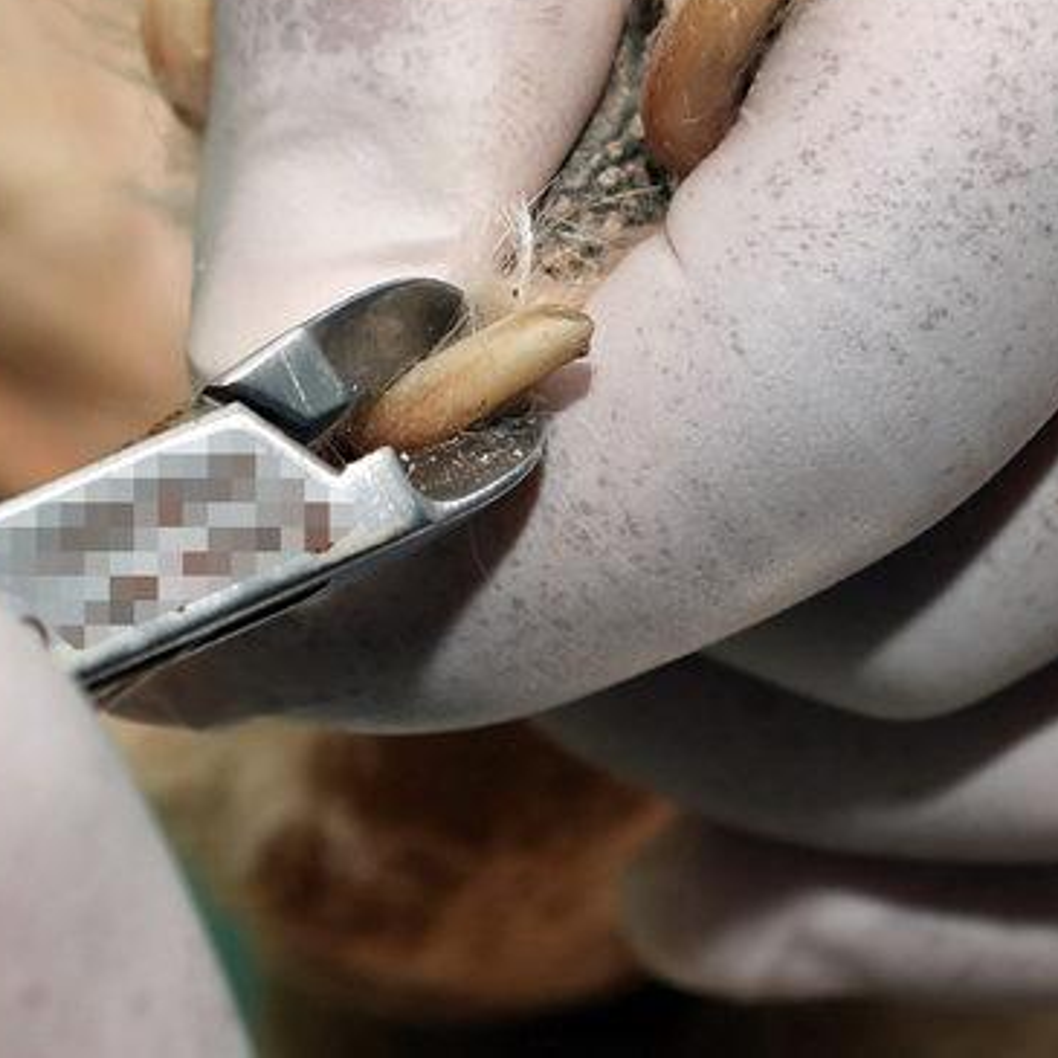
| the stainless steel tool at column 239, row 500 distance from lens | 30cm |
